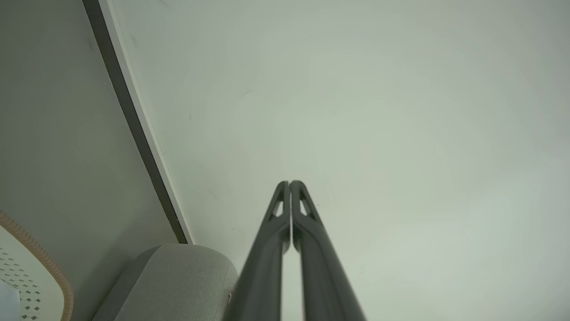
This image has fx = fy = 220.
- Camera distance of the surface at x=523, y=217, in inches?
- It's roughly 31.1 in from the lens.
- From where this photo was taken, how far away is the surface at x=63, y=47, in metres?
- 0.448 m, roughly.
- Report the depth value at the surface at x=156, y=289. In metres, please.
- That's 0.547 m.
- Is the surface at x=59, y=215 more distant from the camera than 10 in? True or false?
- true
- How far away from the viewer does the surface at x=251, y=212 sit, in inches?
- Roughly 32.9 in from the viewpoint.
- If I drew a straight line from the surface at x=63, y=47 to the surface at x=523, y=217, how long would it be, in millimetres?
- 1521 mm
